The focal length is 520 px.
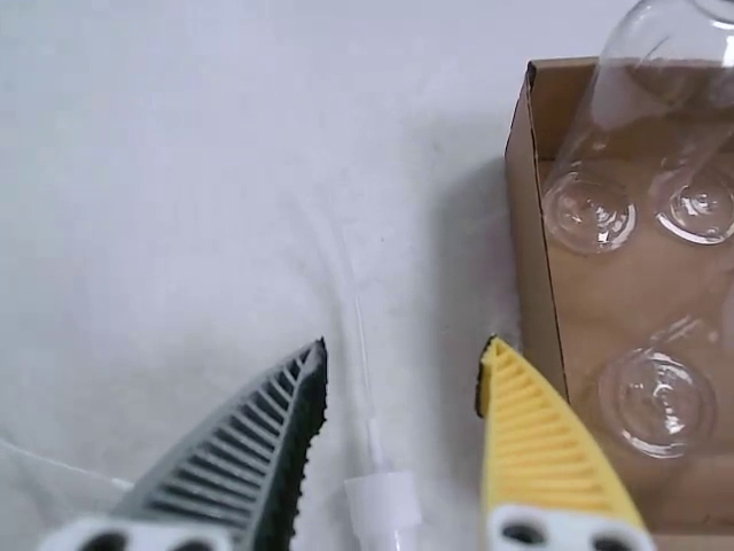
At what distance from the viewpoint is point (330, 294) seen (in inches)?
8.43

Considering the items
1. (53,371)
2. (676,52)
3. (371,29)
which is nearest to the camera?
(676,52)

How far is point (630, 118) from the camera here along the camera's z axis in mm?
153

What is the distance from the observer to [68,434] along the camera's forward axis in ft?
0.643

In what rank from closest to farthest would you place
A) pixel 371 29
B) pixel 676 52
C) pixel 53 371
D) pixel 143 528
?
pixel 143 528 → pixel 676 52 → pixel 53 371 → pixel 371 29

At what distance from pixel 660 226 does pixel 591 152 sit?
0.166ft

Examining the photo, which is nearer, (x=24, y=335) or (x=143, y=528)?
(x=143, y=528)

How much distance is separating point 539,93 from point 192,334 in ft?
0.536

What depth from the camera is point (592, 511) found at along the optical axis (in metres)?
0.074

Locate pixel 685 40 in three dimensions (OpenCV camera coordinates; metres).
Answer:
(0.082, -0.061, 0.133)

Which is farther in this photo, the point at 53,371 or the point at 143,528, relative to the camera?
the point at 53,371

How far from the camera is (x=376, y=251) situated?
222mm

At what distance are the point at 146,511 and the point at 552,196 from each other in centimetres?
19.4

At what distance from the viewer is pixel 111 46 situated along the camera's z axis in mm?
298

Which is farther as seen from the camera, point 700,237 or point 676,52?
point 700,237

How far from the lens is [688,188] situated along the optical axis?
0.720 feet

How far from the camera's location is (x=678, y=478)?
0.173 m

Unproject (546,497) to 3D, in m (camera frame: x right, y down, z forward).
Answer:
(0.027, 0.033, 0.078)

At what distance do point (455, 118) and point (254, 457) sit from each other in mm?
205

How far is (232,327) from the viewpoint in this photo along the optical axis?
211 millimetres

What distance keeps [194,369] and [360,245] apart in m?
0.085

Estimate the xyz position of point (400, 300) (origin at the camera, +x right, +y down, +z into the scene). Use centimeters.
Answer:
(1.4, 0.9, 21.1)

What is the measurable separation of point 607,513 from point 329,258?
0.532ft
